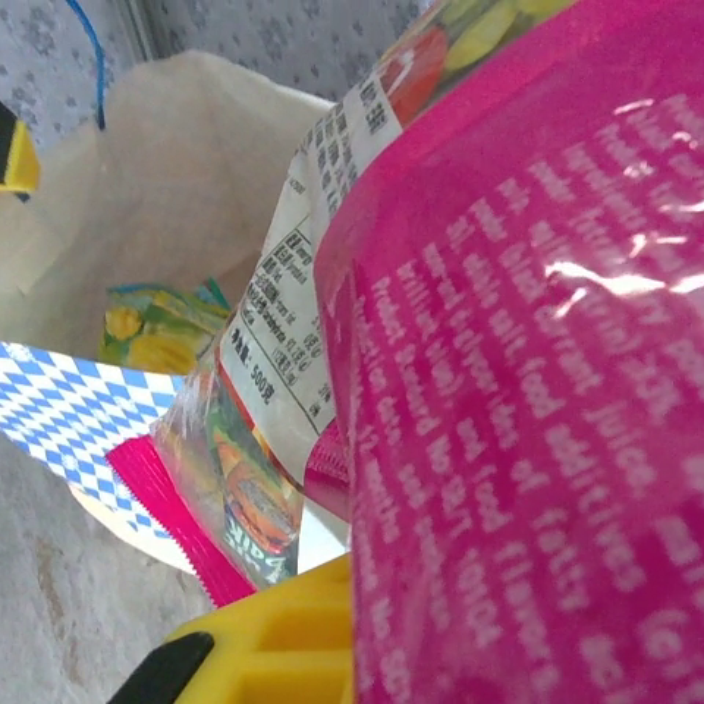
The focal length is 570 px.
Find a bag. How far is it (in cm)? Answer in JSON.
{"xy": [165, 197], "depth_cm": 45.2}
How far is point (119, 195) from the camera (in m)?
0.409
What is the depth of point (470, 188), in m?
0.068
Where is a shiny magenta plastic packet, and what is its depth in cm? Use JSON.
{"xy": [597, 285], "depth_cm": 5.4}
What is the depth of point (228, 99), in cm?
42.3
